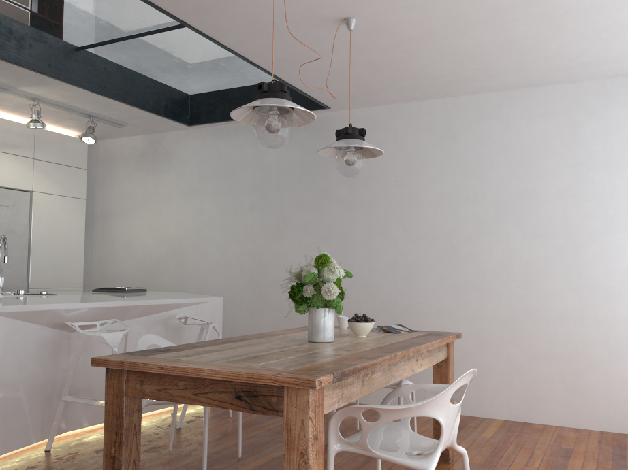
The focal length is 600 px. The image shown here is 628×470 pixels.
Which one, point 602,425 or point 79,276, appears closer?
point 602,425

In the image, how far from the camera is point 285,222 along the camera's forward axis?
17.9ft

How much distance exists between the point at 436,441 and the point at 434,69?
8.77 feet

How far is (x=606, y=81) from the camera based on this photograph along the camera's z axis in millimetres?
4332

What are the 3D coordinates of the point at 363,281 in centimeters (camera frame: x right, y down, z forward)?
(42, 40, 508)

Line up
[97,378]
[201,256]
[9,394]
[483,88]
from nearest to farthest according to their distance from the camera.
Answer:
[9,394]
[97,378]
[483,88]
[201,256]

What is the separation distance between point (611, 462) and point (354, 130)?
2414 mm

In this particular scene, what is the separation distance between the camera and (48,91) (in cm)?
485

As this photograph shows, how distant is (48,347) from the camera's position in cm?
366

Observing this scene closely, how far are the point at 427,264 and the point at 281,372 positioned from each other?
9.90 ft

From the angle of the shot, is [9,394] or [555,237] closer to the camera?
[9,394]

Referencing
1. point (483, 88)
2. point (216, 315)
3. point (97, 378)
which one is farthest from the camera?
point (216, 315)

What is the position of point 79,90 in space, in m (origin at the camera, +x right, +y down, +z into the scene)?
(-1.86, -1.15, 4.82)

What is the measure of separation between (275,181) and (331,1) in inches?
98.1

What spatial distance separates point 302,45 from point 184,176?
2.59m

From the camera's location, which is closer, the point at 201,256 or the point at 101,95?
the point at 101,95

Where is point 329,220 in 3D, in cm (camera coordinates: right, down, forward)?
(13, -12, 527)

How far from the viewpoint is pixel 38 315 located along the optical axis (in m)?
3.54

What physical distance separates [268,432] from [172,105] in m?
3.17

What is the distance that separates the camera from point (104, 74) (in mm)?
4926

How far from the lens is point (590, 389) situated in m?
4.24

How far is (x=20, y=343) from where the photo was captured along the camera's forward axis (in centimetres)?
345

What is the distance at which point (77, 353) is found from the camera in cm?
356
